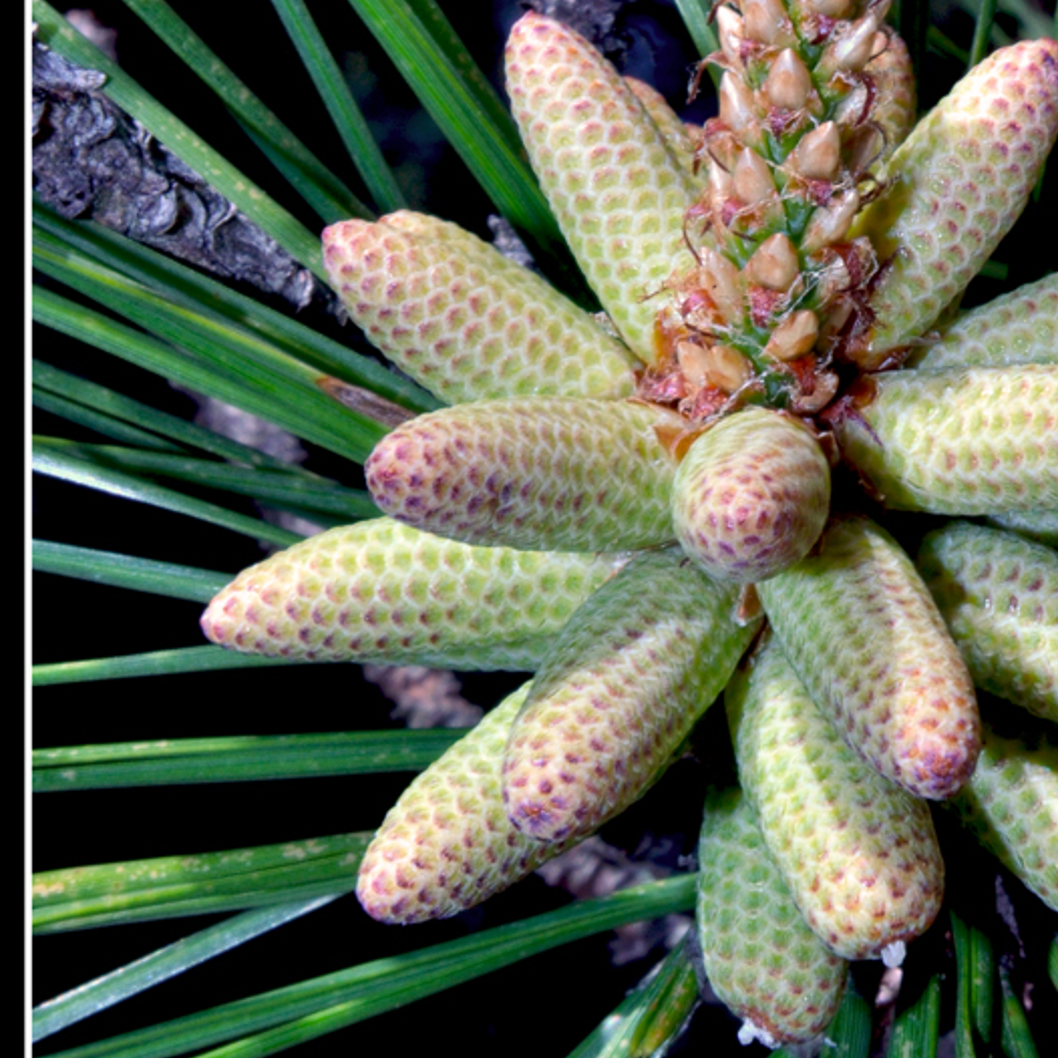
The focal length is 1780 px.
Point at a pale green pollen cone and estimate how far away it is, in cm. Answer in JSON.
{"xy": [405, 600], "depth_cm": 10.8}
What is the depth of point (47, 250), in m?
0.12
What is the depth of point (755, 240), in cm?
11.2
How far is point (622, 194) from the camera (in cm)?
11.4
